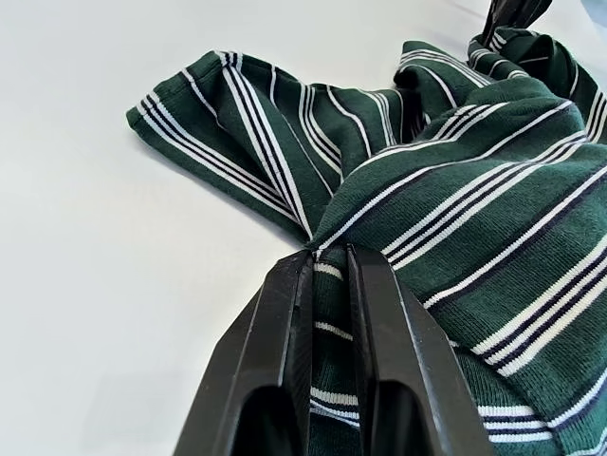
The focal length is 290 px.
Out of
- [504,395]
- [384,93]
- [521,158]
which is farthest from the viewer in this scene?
[384,93]

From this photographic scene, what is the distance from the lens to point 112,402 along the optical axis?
0.276 ft

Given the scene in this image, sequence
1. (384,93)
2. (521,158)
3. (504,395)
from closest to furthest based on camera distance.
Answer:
(504,395) < (521,158) < (384,93)

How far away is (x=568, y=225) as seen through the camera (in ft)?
0.286

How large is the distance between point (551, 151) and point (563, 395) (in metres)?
0.090

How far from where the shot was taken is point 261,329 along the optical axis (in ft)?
0.201

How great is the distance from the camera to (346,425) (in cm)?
8.4

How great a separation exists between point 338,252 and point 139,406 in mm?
76

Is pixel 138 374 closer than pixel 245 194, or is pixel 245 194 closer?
pixel 138 374

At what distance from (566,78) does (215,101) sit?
261 mm

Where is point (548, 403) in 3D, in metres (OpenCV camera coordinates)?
(0.060, 0.041, 0.073)

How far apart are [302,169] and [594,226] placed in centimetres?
10.1

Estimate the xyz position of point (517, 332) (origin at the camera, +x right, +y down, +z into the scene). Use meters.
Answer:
(0.057, 0.024, 0.080)

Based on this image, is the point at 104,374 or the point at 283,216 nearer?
the point at 104,374

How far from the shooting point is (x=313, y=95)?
152 mm

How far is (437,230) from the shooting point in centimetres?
9.4

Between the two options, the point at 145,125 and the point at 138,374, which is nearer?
the point at 138,374

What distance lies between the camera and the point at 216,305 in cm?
10.4

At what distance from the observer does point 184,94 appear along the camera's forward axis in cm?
12.5

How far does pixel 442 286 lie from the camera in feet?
0.294

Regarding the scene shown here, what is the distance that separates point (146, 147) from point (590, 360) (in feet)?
0.566

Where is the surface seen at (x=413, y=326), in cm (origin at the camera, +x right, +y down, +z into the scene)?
(2.2, 1.8, 6.2)

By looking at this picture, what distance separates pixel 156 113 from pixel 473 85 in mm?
158
